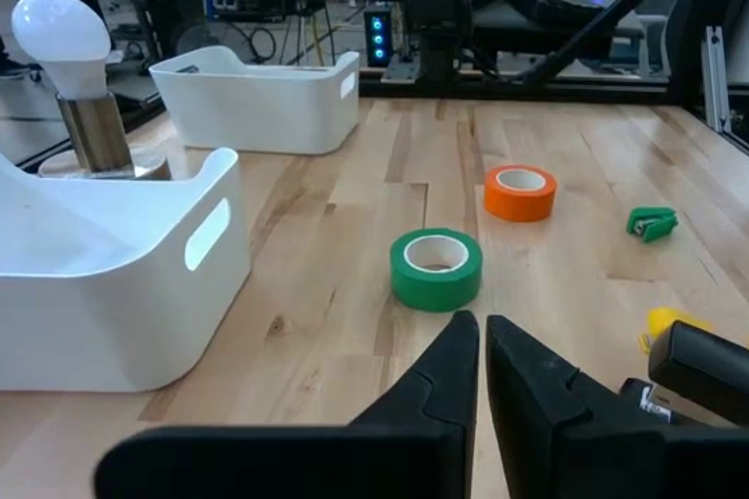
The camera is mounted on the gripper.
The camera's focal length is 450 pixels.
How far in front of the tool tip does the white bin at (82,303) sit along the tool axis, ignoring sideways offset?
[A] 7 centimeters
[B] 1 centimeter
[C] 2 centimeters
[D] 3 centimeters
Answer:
A
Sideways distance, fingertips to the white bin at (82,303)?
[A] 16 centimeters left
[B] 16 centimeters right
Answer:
A
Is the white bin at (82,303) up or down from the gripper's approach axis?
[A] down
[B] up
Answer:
A
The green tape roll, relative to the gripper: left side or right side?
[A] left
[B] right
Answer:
A
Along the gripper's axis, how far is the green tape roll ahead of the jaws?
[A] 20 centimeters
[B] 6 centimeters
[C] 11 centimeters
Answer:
A
